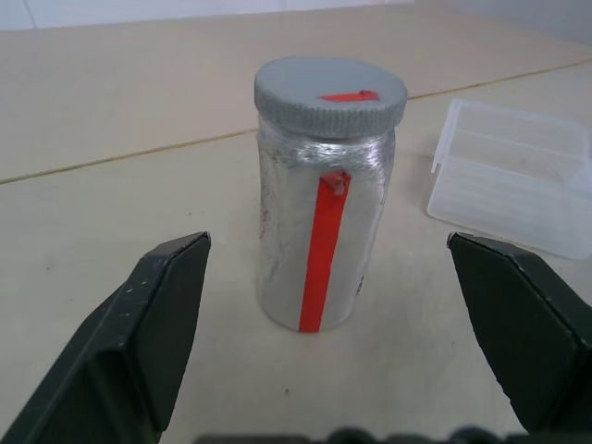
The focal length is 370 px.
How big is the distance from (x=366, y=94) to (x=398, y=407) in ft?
0.388

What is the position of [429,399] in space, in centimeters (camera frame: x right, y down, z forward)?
(5.3, 7.1, 14.6)

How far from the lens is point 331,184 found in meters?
0.117

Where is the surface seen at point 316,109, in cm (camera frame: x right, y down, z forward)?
(0.6, -3.3, 10.4)

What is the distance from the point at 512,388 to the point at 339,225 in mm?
70

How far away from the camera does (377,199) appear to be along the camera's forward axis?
0.130m

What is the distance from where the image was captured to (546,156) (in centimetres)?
28.0

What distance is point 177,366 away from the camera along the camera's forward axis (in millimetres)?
75

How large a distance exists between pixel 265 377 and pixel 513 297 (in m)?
0.106

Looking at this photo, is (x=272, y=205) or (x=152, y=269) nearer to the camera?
(x=152, y=269)

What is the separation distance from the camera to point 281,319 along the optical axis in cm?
16.5

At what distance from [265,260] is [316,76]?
0.075 meters

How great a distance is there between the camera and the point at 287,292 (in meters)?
0.153

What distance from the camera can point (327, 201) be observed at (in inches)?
4.75

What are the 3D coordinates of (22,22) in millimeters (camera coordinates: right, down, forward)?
(-377, -276, 492)

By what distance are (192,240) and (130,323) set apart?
1.36 inches

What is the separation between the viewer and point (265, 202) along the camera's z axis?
0.135 metres

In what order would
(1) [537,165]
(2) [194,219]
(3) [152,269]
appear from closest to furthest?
(3) [152,269]
(2) [194,219]
(1) [537,165]

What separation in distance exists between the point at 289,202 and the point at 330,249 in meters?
0.025

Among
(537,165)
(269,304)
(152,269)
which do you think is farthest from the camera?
(537,165)

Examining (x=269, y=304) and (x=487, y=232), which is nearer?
(x=269, y=304)

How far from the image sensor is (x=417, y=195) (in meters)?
0.252

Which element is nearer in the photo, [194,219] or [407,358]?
[407,358]
